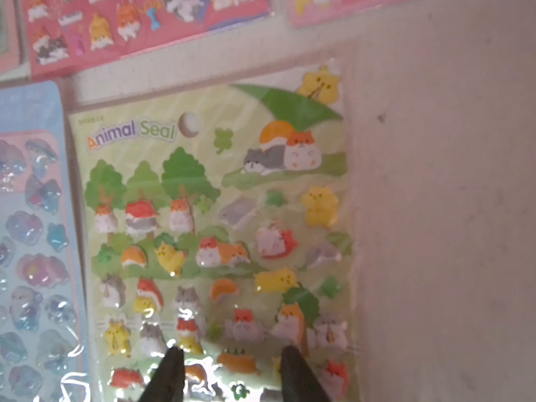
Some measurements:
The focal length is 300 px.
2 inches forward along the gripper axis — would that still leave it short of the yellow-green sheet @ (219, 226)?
no

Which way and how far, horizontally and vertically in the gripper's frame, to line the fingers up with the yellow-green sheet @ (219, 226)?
left: 0.2 inches and up: 1.2 inches

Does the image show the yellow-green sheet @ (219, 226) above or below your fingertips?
above

